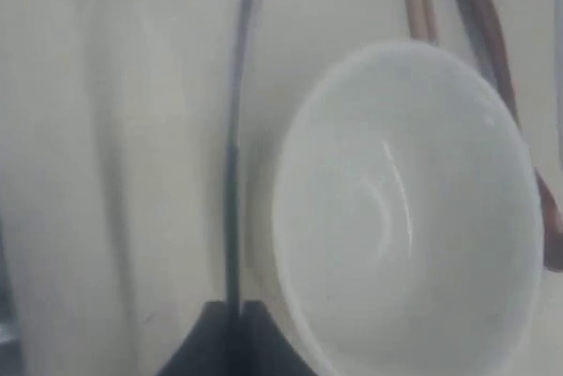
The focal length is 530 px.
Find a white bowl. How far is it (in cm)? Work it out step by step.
Location: (395, 238)
Opposite edges: (285, 301), (527, 149)
Apparent size = √((527 - 285)² + (301 - 149)²) = 286 px
True size ≈ 11.5 cm
Depth = focal length · true size / apparent size = 530 · 11.5 / 286 = 21.3 cm
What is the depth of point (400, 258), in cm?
23.3
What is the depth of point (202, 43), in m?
0.21
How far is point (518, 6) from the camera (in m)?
0.31
